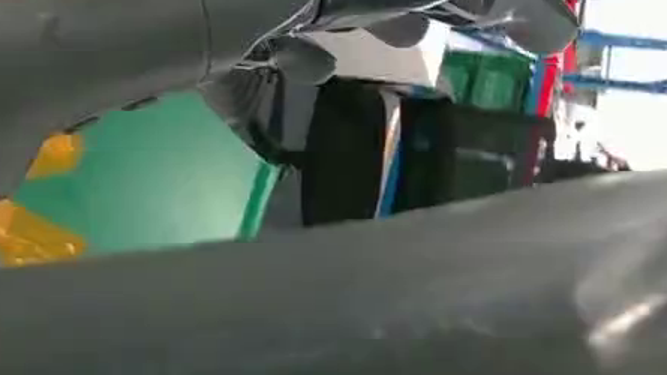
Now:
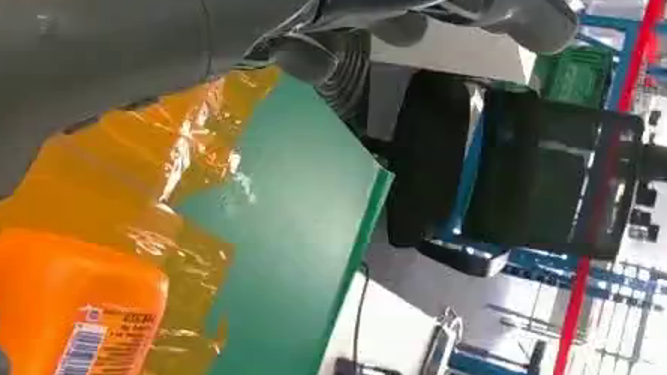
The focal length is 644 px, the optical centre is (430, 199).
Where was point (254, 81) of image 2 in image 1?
hidden
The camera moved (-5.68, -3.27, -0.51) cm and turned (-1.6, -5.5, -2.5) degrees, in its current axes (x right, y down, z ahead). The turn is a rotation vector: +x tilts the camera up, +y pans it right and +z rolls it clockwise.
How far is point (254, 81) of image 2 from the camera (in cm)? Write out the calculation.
Match in image 1: hidden, so can't triangulate
Depth ≈ 50.3 cm
